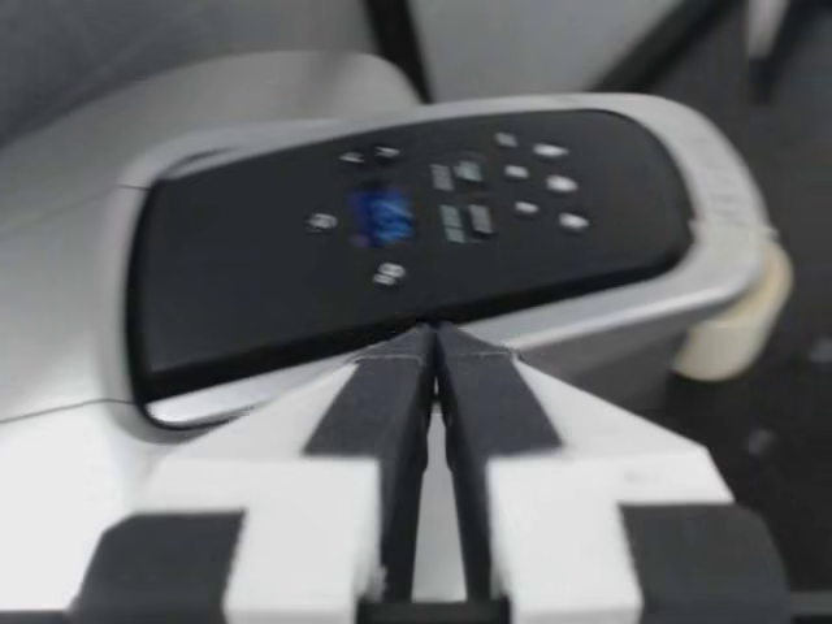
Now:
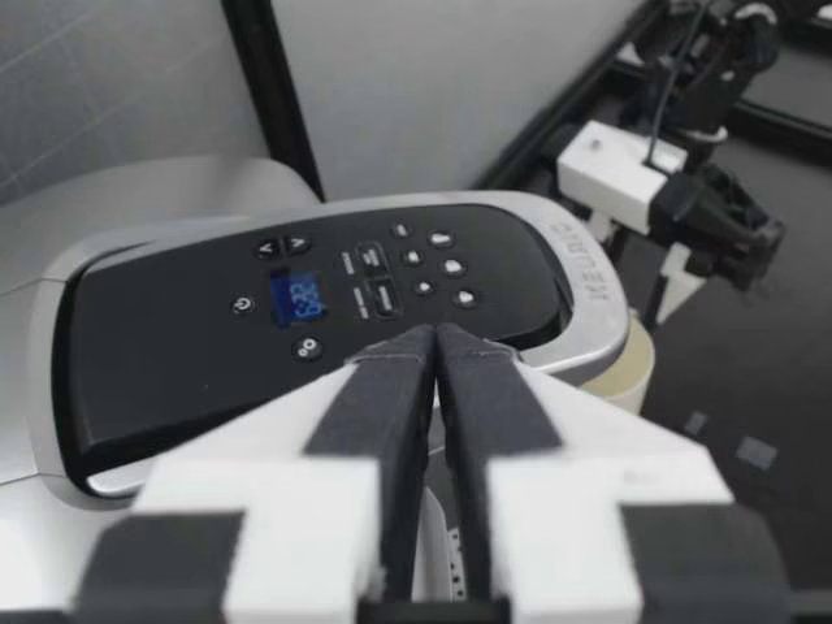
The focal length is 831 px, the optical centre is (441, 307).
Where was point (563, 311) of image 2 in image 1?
[684, 240]
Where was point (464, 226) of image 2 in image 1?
[579, 137]
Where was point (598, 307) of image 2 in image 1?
[727, 236]
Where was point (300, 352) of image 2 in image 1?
[377, 278]
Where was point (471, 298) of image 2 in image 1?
[578, 222]
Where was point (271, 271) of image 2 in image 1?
[353, 184]
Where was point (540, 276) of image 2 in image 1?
[664, 198]
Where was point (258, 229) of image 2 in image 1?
[345, 135]
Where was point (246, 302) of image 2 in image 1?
[325, 219]
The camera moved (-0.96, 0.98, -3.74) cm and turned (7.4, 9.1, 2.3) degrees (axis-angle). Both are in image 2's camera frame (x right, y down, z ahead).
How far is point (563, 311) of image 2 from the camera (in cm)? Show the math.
Match in image 1: (684, 240)
Lens distortion: small
With the camera's turn undone = (684, 240) rotated by (-7.4, -9.1, -2.3) degrees = (545, 341)
Shift in y = 341 - 311 = 30 px
Pixels from centre = 341 - 307 = 34 px
Depth = (focal length * move down - pixels from centre * move ahead) / shift = (831 * 0.98 - 34 * (-3.74)) / 30 = (814.38 - (-127.16)) / 30 = 941.54 / 30 = 31.4 cm
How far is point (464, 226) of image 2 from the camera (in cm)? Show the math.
Match in image 1: (579, 137)
Lens distortion: small
With the camera's turn undone = (579, 137) rotated by (-7.4, -9.1, -2.3) degrees = (440, 246)
Shift in x = 440 - 464 = -24 px
Pixels from centre = 440 - 441 = -1 px
Depth = (focal length * move right - pixels from centre * move ahead) / shift = (831 * (-0.96) - (-1) * (-3.74)) / (-24) = (-797.76 - 3.74) / (-24) = -801.5 / (-24) = 33.4 cm
